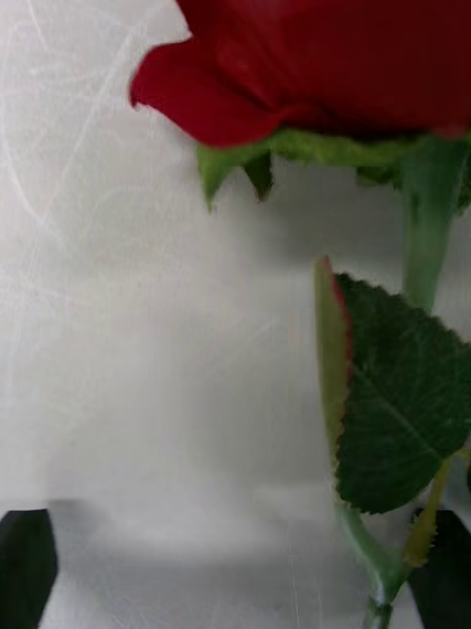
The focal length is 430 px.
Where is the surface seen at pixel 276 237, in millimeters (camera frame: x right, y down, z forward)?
(9, -16, 91)

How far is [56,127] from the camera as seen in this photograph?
0.09 m

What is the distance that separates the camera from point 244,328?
9.6 centimetres

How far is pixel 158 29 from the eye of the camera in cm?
8.2

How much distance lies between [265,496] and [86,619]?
0.06 meters

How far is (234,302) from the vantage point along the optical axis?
0.310 ft

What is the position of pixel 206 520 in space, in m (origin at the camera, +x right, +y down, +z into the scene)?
(-0.007, 0.051, 0.108)

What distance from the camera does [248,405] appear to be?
100 millimetres

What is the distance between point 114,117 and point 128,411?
0.06 m

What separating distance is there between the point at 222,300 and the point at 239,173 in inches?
1.06

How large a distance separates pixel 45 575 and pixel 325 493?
0.07 m

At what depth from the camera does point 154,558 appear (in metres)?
0.11

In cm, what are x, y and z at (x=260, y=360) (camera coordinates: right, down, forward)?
(0.6, 1.0, 9.8)

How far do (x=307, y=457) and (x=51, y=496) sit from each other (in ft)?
0.21

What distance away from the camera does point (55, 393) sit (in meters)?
0.10

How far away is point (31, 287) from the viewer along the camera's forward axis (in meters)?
0.10

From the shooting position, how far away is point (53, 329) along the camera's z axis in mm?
97

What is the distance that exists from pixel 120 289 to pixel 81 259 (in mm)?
11
